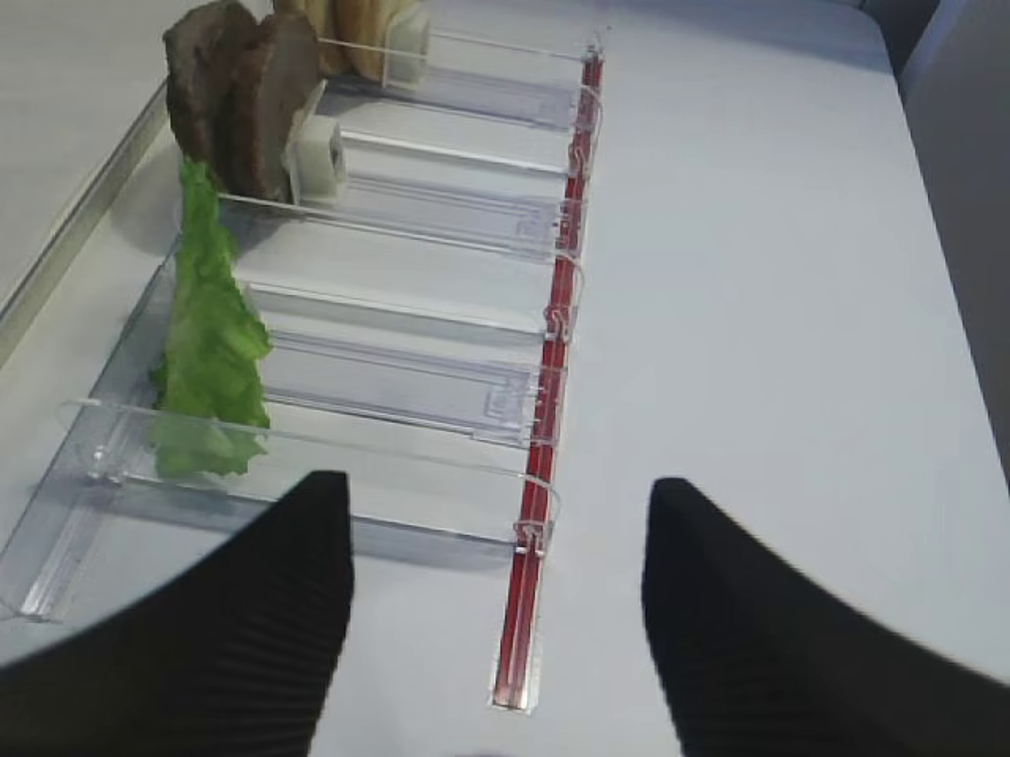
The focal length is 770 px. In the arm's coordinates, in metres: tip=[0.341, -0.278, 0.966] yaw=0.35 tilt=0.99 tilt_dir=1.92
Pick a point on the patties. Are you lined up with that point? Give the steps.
Patties: pixel (239, 95)
Spot straight below the gripper: (498, 719)
Gap right in the picture: about -0.107 m
Gap up in the picture: about 0.216 m
Picture right, in the arm's axes = (cos(yaw), sin(yaw)) = (cos(0.35), sin(0.35)) = (0.939, 0.343)
Picture up, in the arm's axes = (-sin(yaw), cos(yaw)) = (-0.343, 0.939)
Move = gap right * picture right + gap up * picture up = -0.107 * (0.939, 0.343) + 0.216 * (-0.343, 0.939) = (-0.175, 0.166) m
New position = tip + move = (0.341, -0.278) + (-0.175, 0.166) = (0.166, -0.112) m
Distance to move = sqrt((-0.175)^2 + 0.166^2) = 0.241 m
Lined up (within 0.02 m)? 0.241 >= 0.02, so no
